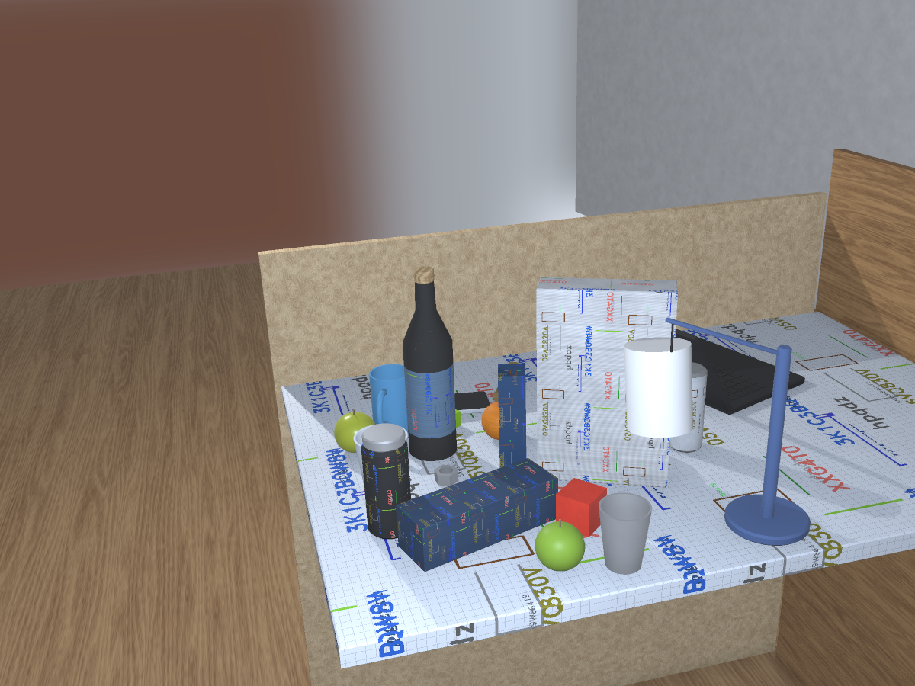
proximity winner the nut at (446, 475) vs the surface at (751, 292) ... The nut at (446, 475).
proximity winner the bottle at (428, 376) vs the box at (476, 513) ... The box.
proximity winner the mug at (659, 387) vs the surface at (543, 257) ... The mug at (659, 387).
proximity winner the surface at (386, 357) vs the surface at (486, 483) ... The surface at (486, 483).
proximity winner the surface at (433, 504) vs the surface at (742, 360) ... The surface at (433, 504).
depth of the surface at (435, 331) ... 1.39 meters.
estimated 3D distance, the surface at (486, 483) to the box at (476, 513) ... 0.06 meters.
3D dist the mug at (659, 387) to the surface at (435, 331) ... 0.38 meters.
